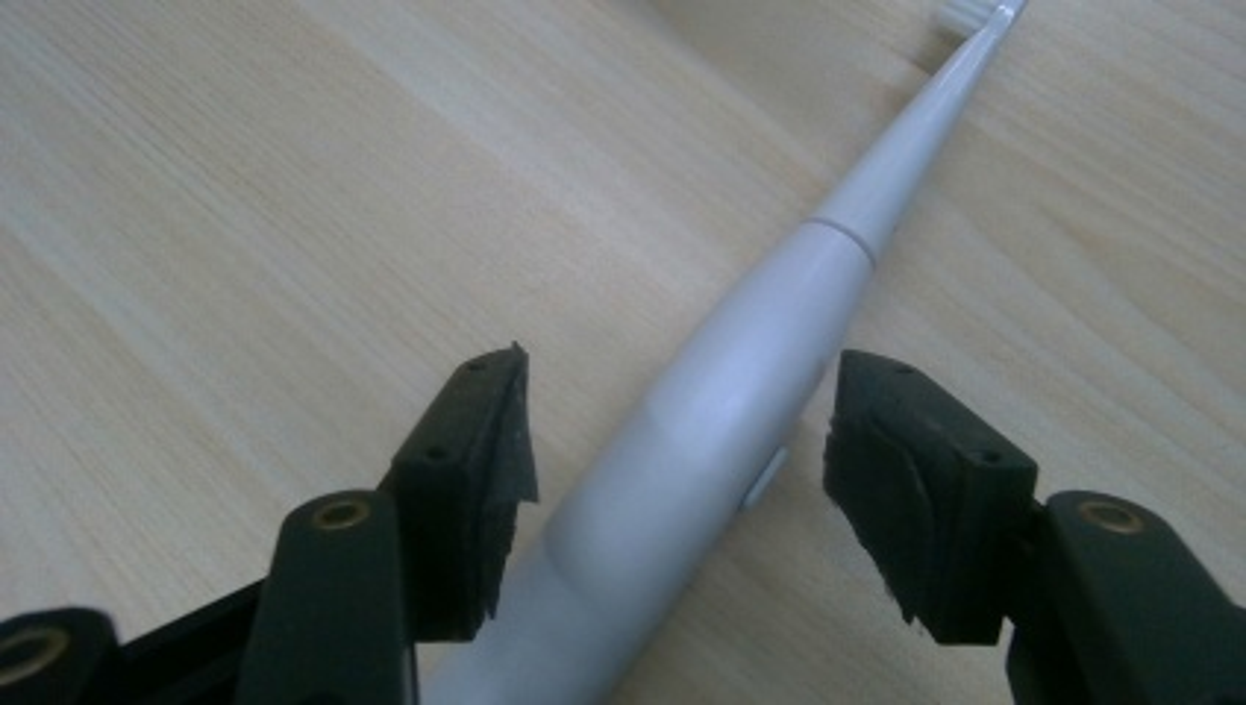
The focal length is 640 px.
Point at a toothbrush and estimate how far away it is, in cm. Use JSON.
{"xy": [689, 462], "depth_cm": 10.5}
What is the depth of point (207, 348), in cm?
13.5
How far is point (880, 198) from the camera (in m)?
0.123
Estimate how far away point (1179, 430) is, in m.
0.123
